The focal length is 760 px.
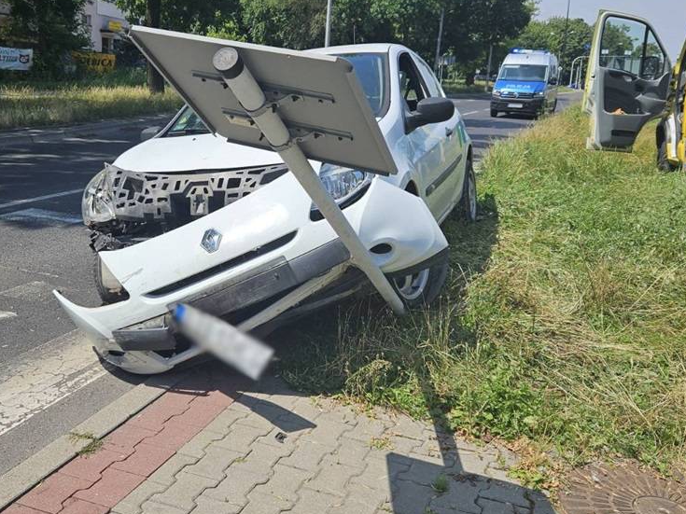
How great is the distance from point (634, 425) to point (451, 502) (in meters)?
1.10

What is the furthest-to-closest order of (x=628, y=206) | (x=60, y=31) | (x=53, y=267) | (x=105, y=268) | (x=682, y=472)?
(x=60, y=31) > (x=628, y=206) > (x=53, y=267) > (x=105, y=268) > (x=682, y=472)

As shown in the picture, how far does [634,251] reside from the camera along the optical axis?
6.39 metres

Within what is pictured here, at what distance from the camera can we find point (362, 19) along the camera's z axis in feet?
182

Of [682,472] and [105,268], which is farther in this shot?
[105,268]

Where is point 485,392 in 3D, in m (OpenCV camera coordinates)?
(0.69, 0.65, 3.79)

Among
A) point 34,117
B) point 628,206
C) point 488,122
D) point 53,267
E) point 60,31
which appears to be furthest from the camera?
point 60,31

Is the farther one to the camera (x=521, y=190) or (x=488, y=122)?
(x=488, y=122)

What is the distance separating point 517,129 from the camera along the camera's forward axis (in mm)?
24181

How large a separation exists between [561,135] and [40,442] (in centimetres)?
1399

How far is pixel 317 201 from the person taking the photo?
9.74 feet

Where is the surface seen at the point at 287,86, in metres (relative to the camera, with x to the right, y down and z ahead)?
(-0.20, -0.62, 2.71)

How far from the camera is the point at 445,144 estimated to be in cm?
635

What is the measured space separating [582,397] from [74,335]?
303cm

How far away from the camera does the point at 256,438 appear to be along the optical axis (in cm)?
348

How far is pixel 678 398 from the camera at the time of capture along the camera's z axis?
12.4ft

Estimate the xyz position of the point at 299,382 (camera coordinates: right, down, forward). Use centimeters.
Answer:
(-24, 66, 403)

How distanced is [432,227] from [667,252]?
2977 millimetres

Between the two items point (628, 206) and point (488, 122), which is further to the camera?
point (488, 122)

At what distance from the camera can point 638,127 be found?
12297 millimetres

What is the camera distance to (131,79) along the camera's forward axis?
114 feet

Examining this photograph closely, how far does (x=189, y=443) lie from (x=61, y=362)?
4.42ft

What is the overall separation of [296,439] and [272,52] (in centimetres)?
180
